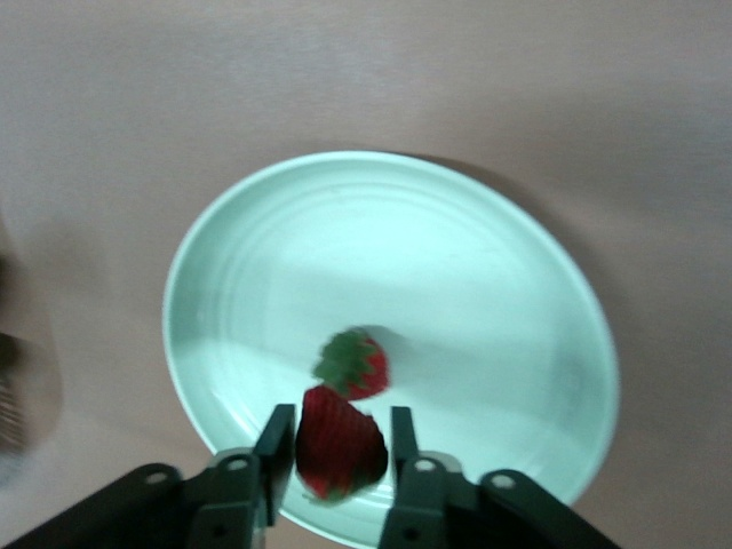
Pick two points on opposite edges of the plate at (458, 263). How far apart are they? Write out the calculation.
True span ≈ 18.5 cm
Edge pixels: (167, 283), (611, 347)
Span in the image = √((611 - 167)² + (347 - 283)²) = 449 px
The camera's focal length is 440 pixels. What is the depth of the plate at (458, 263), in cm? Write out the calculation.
Distance = focal length · true span / span in the image = 440 · 18.5 / 449 = 18.1 cm
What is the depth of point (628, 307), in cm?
17.5
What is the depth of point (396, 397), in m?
0.212
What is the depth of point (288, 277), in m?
0.206
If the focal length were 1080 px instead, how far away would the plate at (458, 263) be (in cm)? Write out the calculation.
Distance = focal length · true span / span in the image = 1080 · 18.5 / 449 = 44.5 cm
